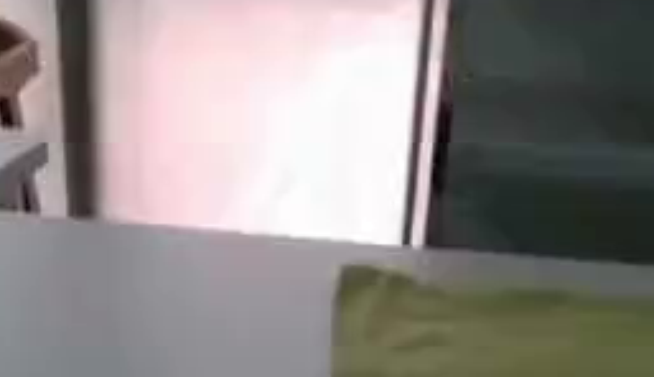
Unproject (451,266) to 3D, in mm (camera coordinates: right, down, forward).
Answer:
(78, 49, 525)

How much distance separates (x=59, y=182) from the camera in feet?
5.951

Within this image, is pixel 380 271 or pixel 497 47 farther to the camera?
pixel 497 47

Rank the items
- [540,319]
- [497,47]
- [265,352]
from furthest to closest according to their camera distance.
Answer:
[497,47]
[540,319]
[265,352]

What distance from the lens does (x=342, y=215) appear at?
1746 millimetres

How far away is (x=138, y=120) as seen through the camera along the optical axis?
1.755m

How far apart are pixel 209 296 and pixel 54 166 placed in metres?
1.447

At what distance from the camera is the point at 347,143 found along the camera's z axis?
5.567 ft

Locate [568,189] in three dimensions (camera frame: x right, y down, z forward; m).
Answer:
(0.414, 0.004, 1.439)

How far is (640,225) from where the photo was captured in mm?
1446

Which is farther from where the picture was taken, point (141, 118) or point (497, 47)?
point (141, 118)

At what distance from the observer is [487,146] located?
1.056 metres

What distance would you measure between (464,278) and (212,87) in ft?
4.187

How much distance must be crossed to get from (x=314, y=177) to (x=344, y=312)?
4.212ft

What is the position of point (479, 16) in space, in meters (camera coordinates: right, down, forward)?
(0.253, -0.281, 1.411)

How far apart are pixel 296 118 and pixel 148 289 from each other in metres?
1.252

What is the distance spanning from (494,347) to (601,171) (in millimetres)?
676

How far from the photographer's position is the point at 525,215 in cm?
146.6

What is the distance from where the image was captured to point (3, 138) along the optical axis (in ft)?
2.404

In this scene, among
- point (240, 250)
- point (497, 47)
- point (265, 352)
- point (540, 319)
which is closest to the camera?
point (265, 352)

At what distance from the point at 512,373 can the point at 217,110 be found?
1384mm

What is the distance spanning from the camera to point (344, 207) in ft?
5.705
